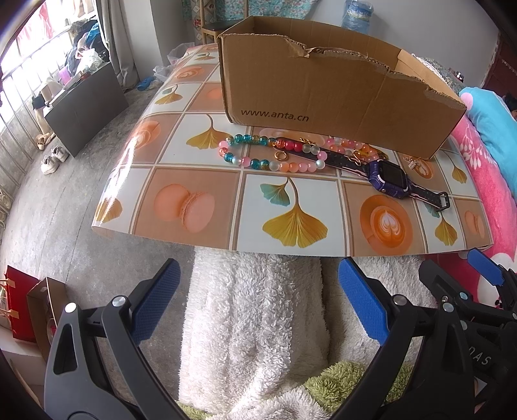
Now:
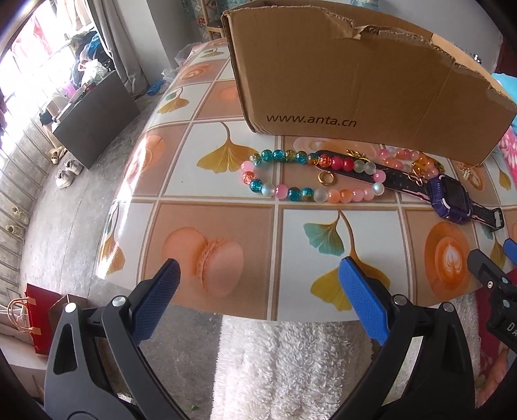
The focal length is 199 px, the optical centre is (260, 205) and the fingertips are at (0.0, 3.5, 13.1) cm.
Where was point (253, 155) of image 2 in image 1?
[228, 138]
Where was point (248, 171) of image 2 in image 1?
[224, 147]
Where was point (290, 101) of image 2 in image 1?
[258, 100]
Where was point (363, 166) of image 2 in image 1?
[309, 148]
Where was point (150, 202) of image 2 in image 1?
[147, 167]
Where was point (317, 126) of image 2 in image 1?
[278, 120]
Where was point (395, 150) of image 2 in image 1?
[341, 140]
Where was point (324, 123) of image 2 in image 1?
[284, 118]
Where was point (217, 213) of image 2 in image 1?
[198, 175]
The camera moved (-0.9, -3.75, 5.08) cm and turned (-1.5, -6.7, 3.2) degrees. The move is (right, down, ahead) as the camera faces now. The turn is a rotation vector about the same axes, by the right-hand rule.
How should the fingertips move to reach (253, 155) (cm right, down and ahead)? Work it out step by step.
Same point in image 1: (228, 138)
Lens distortion: too large to triangulate
Estimated depth ~ 15.5 cm
Right of the camera = (x - centre x) * depth / focal length = (253 - 260) * 15.5 / 199 = -0.5 cm
Down from the camera = (y - centre y) * depth / focal length = (155 - 205) * 15.5 / 199 = -3.9 cm
Offset = (right, down, depth) - fingertips = (-0.5, -3.9, 15.5) - (0.0, 3.5, 13.1) = (-0.5, -7.4, 2.4) cm
Between the fingers? no
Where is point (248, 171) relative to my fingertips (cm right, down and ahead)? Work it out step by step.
Same point in image 1: (224, 147)
Lens distortion: too large to triangulate
Estimated depth ~ 14.8 cm
Right of the camera = (x - centre x) * depth / focal length = (248 - 260) * 14.8 / 199 = -0.9 cm
Down from the camera = (y - centre y) * depth / focal length = (171 - 205) * 14.8 / 199 = -2.5 cm
Offset = (right, down, depth) - fingertips = (-0.9, -2.5, 14.8) - (0.0, 3.5, 13.1) = (-0.9, -6.0, 1.7) cm
Between the fingers? no
